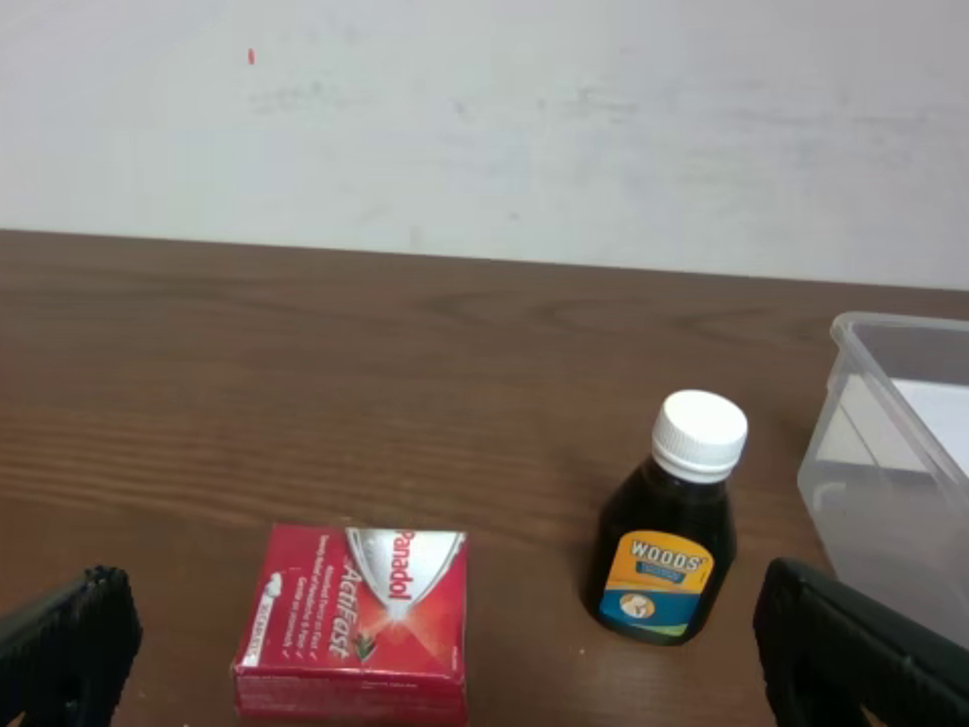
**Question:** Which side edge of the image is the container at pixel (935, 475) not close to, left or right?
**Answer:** left

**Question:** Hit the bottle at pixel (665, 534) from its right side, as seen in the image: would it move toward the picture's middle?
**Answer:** yes

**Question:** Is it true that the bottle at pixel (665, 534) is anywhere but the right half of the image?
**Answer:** no

